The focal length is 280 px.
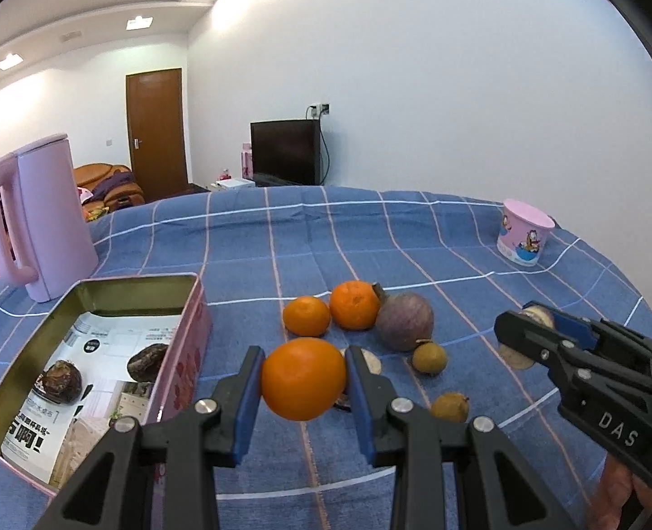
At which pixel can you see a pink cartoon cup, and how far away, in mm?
(522,239), 365 mm

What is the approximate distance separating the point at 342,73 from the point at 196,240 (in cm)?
150.8

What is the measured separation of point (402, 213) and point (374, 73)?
1229 mm

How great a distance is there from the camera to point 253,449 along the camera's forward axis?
132 millimetres

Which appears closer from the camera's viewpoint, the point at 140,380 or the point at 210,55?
the point at 140,380

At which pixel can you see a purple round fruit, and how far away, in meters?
(405, 320), 0.194 meters

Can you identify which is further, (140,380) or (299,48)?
(299,48)

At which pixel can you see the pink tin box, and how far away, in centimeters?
(186, 332), 16.6 centimeters

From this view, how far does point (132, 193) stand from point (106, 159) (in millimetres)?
1159

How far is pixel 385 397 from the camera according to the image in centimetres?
8.2

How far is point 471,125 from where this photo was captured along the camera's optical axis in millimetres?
951

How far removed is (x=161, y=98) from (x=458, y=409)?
181.60 inches

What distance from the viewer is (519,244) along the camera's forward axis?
373mm

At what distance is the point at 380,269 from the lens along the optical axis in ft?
1.10

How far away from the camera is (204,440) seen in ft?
0.19

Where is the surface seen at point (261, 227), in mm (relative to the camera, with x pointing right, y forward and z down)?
(-90, 380, -53)

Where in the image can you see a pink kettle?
(41,219)

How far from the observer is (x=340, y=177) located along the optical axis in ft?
5.43

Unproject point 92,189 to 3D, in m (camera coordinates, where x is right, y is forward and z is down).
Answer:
(-2.736, 2.338, -0.970)

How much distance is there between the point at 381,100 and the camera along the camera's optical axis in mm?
1245

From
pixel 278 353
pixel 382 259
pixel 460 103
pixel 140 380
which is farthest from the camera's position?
pixel 460 103
